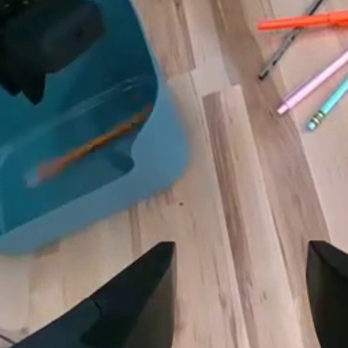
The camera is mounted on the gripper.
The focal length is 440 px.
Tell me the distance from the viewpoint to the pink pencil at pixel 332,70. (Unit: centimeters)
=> 43.8 cm
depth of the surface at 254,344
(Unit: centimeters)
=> 36.7 cm
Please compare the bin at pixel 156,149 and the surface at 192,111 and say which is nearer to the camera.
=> The bin at pixel 156,149
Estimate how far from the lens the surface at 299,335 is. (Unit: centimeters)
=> 35.6 cm
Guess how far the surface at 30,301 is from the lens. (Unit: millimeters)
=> 468 mm
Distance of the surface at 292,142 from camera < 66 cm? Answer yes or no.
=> Yes
